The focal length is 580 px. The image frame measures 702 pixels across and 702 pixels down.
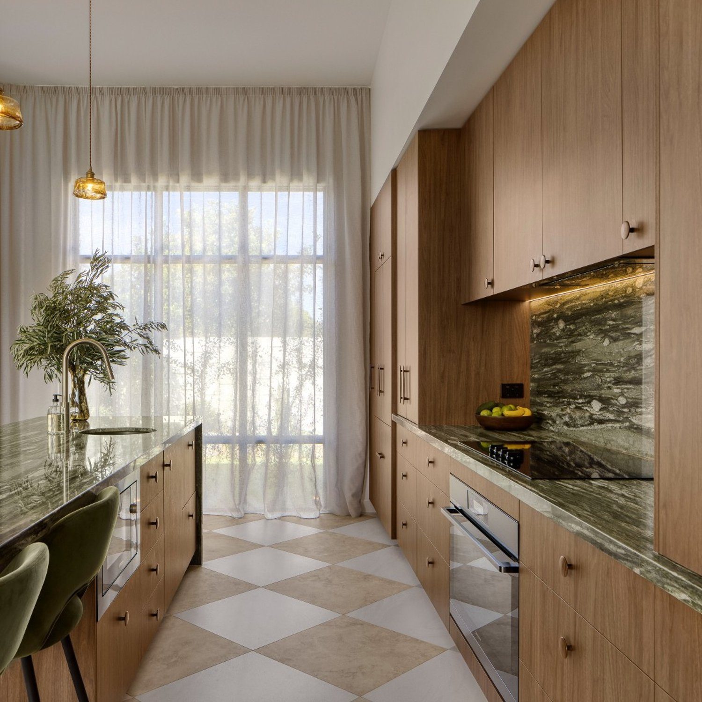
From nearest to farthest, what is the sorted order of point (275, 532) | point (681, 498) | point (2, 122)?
point (681, 498) → point (2, 122) → point (275, 532)

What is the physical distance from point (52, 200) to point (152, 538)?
324cm

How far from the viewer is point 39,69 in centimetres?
426

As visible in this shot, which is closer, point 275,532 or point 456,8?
point 456,8

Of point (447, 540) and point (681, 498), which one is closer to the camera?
point (681, 498)

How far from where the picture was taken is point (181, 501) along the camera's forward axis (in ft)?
9.75

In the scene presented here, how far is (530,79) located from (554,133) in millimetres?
348

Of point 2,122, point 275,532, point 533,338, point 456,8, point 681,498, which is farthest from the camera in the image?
point 275,532

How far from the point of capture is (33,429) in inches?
110

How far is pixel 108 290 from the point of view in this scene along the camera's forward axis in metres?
3.31

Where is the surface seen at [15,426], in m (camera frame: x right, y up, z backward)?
(-1.71, -0.38, -2.98)

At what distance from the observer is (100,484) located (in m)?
1.63

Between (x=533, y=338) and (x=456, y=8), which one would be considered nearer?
(x=456, y=8)

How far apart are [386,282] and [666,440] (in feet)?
9.71

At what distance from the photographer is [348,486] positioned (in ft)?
14.7

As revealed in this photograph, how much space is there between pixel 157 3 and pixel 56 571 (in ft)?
11.1

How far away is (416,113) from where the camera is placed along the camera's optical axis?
2.92 meters

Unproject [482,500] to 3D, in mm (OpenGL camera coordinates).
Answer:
(449, -513, -1999)

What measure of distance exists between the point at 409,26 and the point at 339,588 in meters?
2.92

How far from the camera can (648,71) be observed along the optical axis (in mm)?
1397

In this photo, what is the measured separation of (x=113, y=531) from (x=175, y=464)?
1120mm

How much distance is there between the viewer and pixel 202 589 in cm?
305

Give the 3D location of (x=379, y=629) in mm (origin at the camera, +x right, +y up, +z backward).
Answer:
(128, -1237, -2600)
